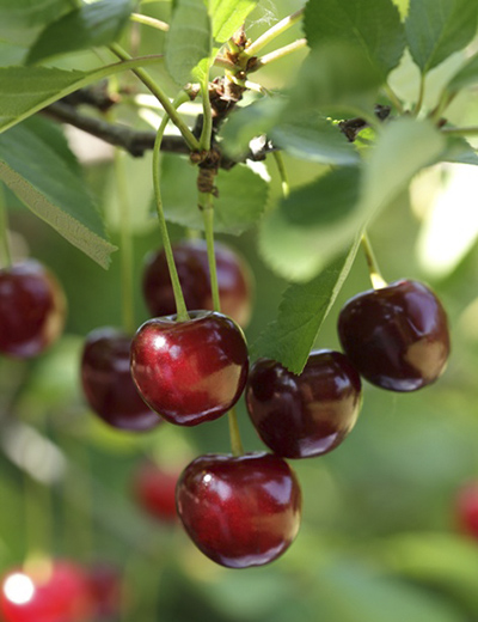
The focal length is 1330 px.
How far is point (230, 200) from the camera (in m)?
0.274
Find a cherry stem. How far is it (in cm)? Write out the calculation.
Pixel: (216, 303)
Endpoints: (204, 193), (238, 453)
Size in the image = √((238 − 204)² + (453 − 193)²) = 262 px
Physical size ≈ 4.7 cm
Depth = focal length × physical size ÷ size in the image = 1330 × 4.7 ÷ 262 = 23.9 cm
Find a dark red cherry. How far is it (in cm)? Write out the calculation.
Pixel: (239, 507)
Endpoints: (176, 489), (299, 524)
Size in the image = √((299 − 176)² + (524 − 489)²) = 128 px
Physical size ≈ 2.2 cm
Depth = focal length × physical size ÷ size in the image = 1330 × 2.2 ÷ 128 = 22.9 cm
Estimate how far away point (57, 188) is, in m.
0.249
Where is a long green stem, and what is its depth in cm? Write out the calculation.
Pixel: (163, 221)
Endpoints: (177, 97), (179, 319)
Size in the image = √((179 − 177)² + (319 − 97)²) = 222 px
Physical size ≈ 3.8 cm
Depth = focal length × physical size ÷ size in the image = 1330 × 3.8 ÷ 222 = 22.8 cm
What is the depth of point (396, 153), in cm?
16.7
